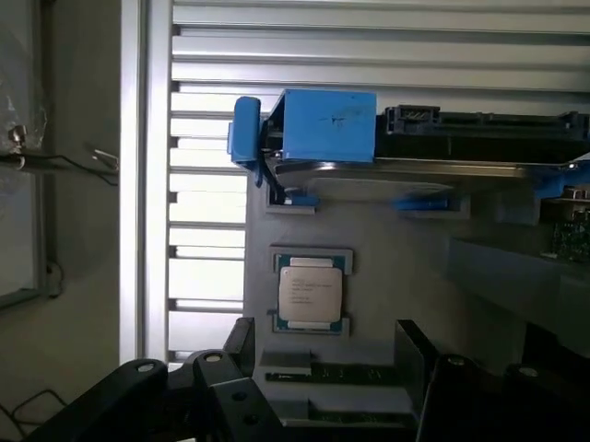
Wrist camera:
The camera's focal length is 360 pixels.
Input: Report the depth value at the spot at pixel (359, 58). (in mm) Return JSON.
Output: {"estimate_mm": 257}
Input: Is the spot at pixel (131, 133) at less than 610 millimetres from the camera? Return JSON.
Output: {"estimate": true}
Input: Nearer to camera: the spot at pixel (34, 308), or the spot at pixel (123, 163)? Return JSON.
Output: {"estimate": "spot at pixel (123, 163)"}
